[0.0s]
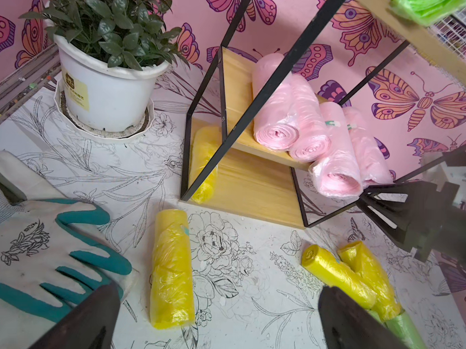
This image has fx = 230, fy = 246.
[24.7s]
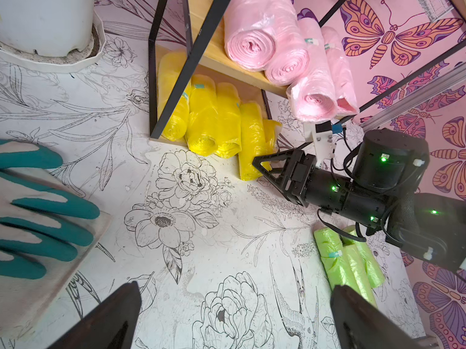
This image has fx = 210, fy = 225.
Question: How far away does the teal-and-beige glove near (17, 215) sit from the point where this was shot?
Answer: 7.7 inches

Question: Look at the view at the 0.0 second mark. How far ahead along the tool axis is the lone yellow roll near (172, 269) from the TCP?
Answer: 5.6 inches

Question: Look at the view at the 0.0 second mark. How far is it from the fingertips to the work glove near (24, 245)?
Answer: 10.7 inches

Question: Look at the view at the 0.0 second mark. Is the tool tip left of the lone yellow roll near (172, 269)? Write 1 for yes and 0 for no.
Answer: 0

